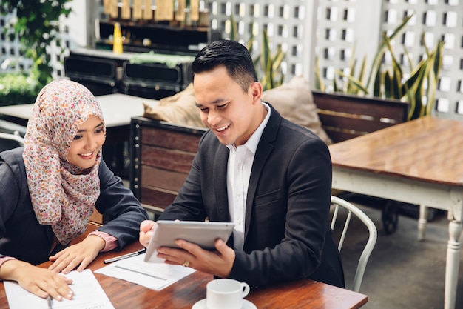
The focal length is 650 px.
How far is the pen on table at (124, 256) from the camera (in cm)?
205.5
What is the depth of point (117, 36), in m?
6.793
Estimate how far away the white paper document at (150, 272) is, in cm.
191.1
